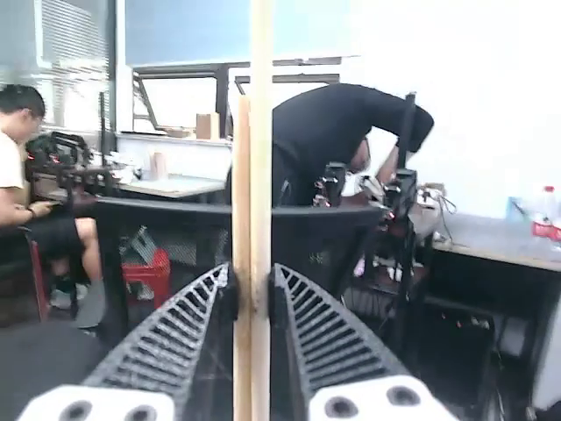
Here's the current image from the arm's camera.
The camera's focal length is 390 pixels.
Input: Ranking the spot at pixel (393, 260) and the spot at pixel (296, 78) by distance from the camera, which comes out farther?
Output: The spot at pixel (296, 78)
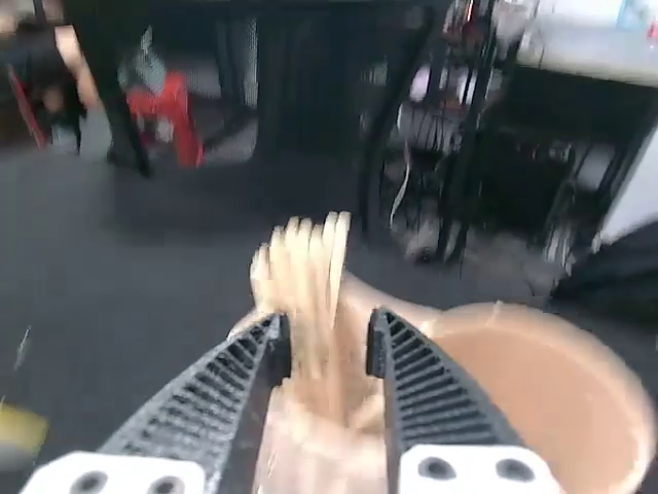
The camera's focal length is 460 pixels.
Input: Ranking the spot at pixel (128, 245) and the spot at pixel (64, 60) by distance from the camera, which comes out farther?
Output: The spot at pixel (64, 60)
